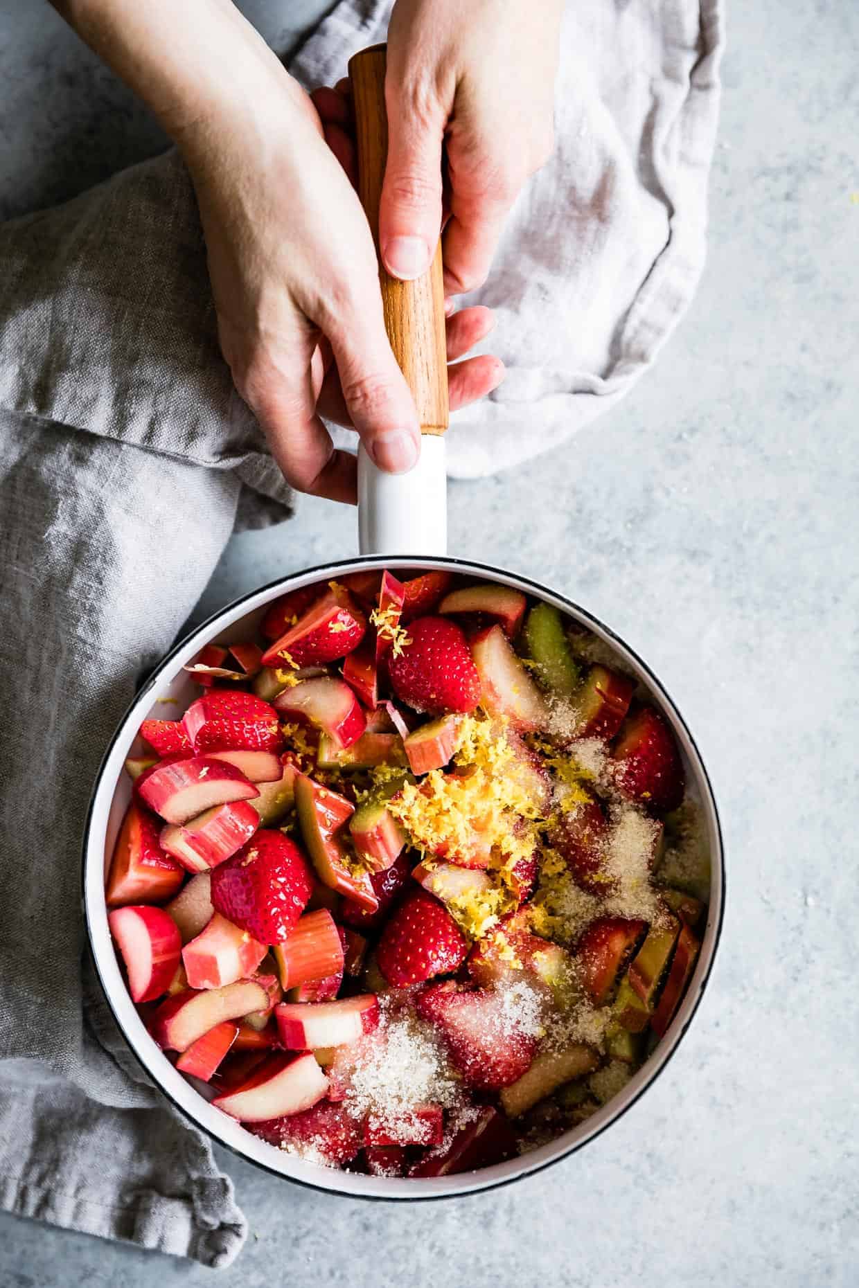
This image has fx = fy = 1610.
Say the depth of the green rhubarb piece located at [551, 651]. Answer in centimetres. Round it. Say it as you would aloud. Fifty centimetres
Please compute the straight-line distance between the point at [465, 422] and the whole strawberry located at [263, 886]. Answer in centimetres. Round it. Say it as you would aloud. Eighteen centimetres
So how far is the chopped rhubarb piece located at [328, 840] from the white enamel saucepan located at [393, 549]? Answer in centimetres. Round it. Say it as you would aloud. Nine centimetres
